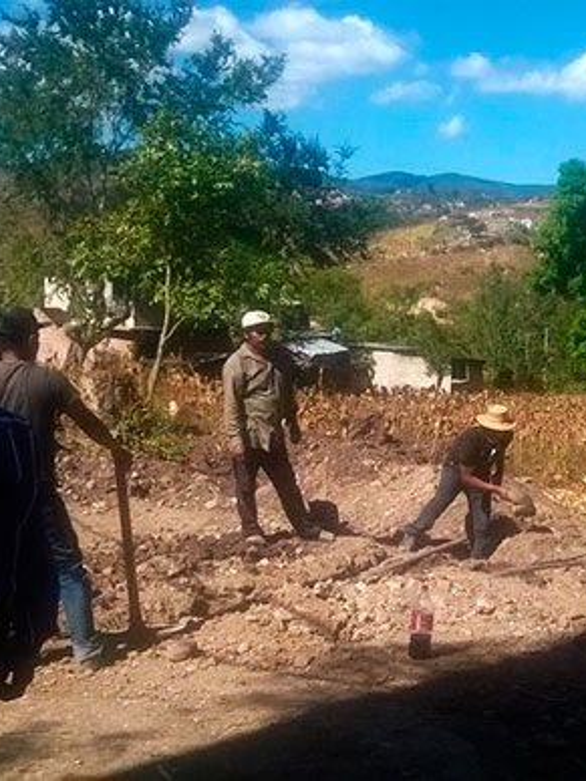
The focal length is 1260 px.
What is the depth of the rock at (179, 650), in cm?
705.1
